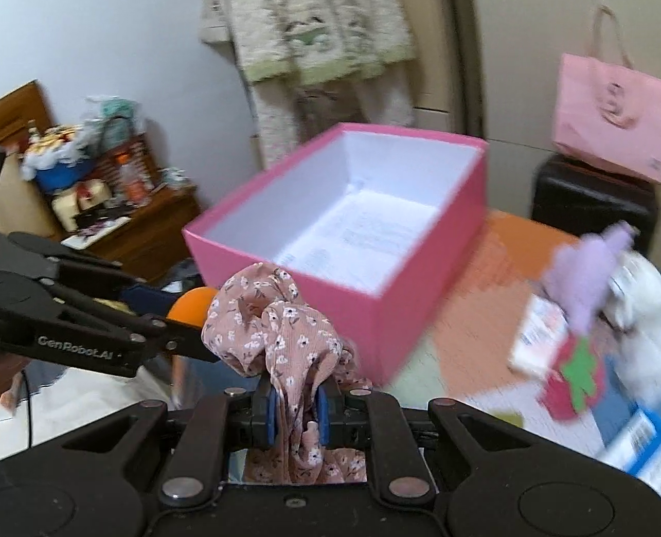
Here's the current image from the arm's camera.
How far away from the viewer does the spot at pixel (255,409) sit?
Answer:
around 99 mm
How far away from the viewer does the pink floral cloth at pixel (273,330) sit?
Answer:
around 134 mm
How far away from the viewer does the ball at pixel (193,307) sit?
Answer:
around 212 mm
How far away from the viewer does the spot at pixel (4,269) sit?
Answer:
around 138 mm
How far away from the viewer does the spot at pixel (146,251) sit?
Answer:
around 1097 mm
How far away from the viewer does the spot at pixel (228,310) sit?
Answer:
around 143 mm
